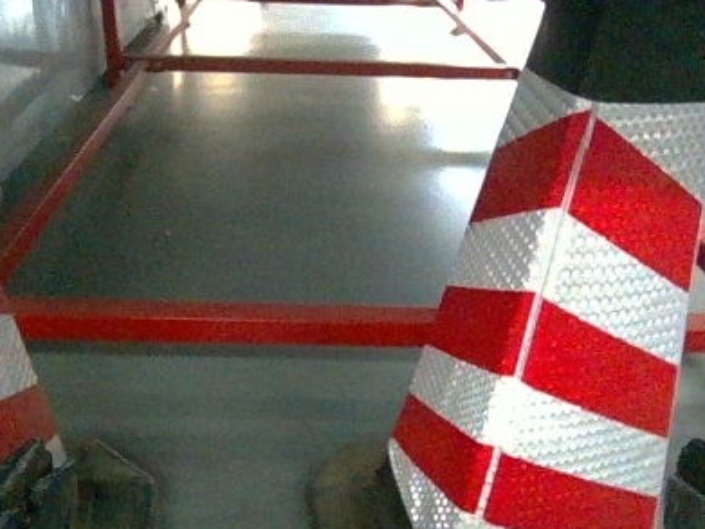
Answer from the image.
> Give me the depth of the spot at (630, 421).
0.572 meters
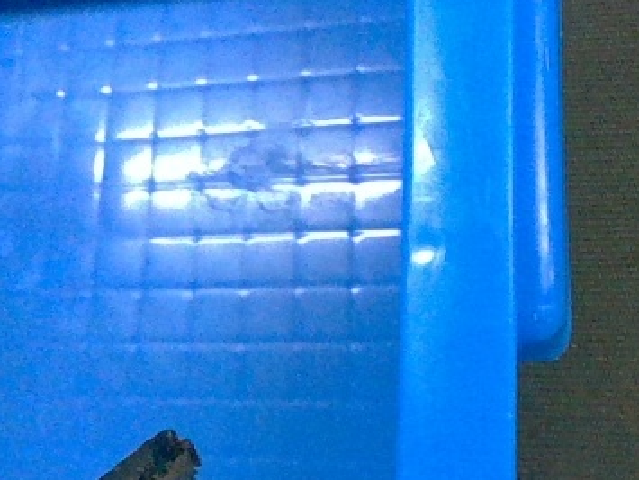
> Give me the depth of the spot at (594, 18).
0.280 meters
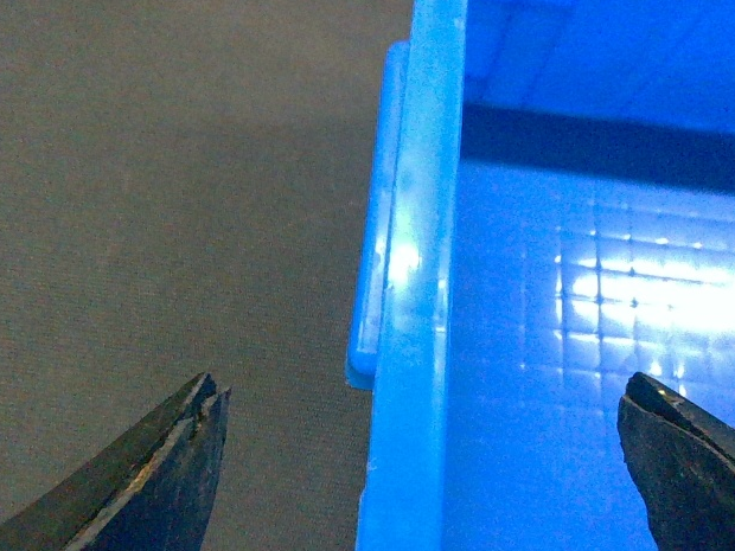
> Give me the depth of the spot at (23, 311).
0.272 meters
